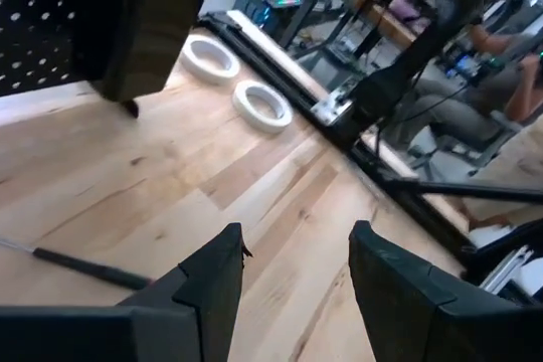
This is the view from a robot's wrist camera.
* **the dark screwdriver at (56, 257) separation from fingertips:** 0.27 m
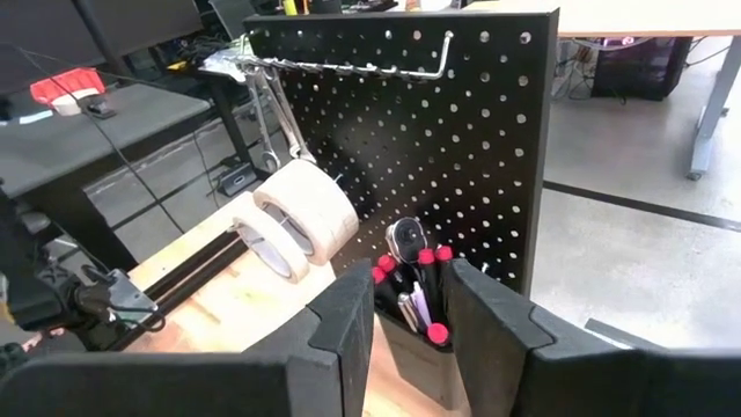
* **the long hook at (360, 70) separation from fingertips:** 0.21 m
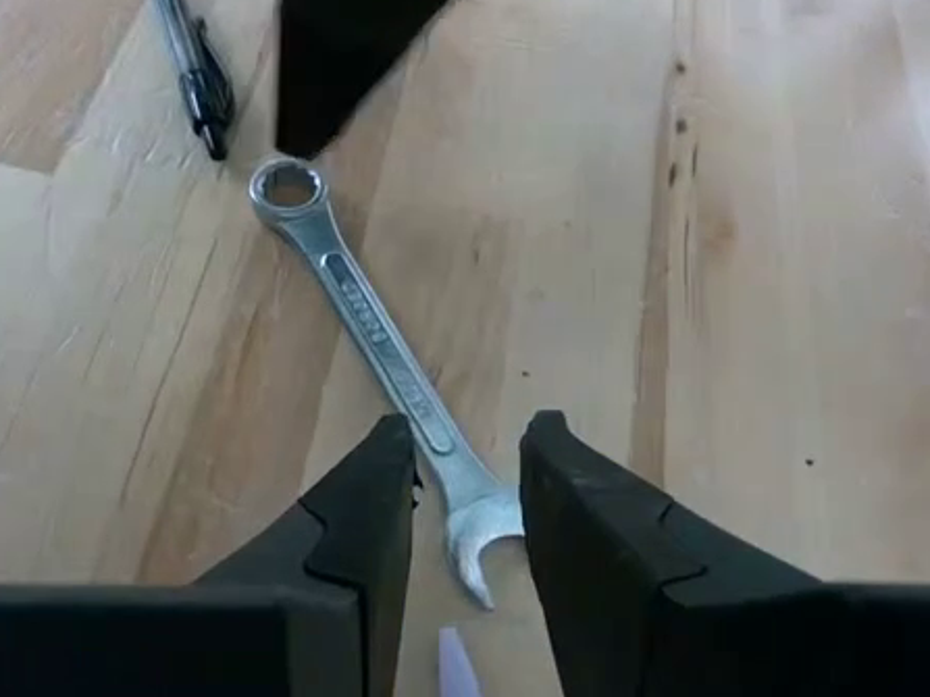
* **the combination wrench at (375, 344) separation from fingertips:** 0.07 m
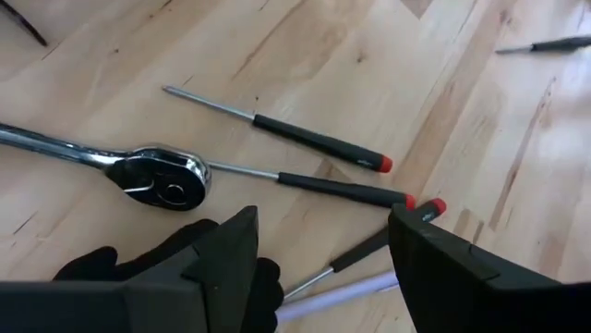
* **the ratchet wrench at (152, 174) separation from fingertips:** 0.10 m
